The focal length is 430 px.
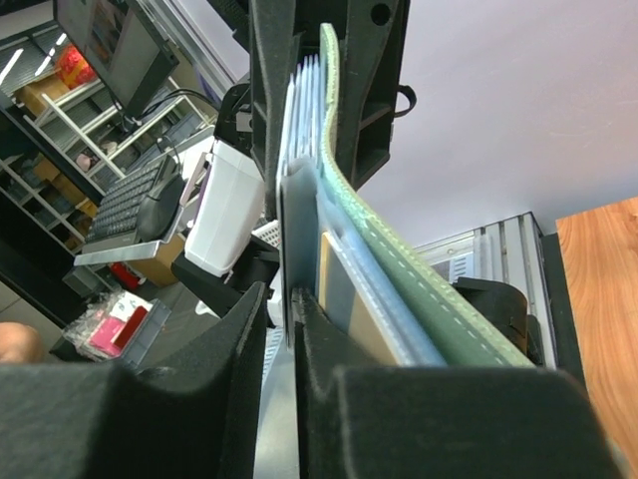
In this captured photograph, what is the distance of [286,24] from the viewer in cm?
16.2

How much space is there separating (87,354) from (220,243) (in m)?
3.53

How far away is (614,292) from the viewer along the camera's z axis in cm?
50.0

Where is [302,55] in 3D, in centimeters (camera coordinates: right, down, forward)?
(-0.6, -7.0, 16.2)

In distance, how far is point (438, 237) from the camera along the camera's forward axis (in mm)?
758

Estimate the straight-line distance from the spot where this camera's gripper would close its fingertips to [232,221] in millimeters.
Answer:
267

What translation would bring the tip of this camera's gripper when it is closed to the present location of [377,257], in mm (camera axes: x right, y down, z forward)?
(27, -14, -49)

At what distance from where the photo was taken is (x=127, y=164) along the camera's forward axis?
13.477 feet

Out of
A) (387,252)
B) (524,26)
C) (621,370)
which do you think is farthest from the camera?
(524,26)

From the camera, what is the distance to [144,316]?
3.46 m

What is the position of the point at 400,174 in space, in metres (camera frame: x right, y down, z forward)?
(0.130, -0.105, 0.699)

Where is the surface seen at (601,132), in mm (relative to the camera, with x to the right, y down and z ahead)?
(370, -141, 576)

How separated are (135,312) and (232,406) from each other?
374.8 cm

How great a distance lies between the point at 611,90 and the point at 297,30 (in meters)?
0.54

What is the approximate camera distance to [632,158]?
58.4 cm

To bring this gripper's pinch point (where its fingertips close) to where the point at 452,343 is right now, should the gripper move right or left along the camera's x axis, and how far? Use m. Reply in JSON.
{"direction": "right", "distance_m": 0.038}

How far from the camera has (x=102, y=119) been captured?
3.94 m

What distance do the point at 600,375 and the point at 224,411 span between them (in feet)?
1.61

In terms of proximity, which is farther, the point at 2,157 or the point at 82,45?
the point at 2,157

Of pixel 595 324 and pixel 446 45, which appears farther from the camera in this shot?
pixel 446 45

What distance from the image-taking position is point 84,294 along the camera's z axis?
4.19m

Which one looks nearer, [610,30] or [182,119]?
[610,30]

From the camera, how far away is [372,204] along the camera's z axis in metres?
0.75

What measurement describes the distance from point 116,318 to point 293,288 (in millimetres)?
3666

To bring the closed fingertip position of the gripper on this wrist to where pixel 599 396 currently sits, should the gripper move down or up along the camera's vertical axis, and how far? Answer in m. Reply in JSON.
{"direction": "down", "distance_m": 0.134}

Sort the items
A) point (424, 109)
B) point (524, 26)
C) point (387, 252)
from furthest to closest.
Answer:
point (424, 109)
point (524, 26)
point (387, 252)

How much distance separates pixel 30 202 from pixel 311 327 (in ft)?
16.23
